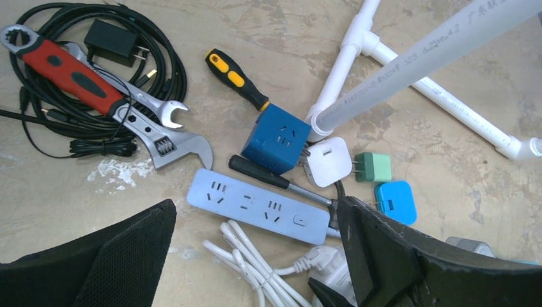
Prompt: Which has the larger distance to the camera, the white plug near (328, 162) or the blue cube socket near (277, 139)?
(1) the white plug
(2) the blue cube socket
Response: (1) the white plug

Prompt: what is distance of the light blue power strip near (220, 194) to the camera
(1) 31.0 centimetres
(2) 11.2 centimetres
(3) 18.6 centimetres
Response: (1) 31.0 centimetres

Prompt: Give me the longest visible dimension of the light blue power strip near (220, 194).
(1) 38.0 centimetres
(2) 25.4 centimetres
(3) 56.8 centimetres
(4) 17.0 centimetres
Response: (4) 17.0 centimetres

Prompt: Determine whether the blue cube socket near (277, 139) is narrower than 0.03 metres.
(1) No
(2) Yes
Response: (1) No

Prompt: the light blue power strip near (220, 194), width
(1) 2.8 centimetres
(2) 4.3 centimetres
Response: (2) 4.3 centimetres

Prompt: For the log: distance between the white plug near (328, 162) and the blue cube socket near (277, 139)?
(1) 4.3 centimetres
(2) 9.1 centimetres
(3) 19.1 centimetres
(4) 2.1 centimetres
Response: (2) 9.1 centimetres

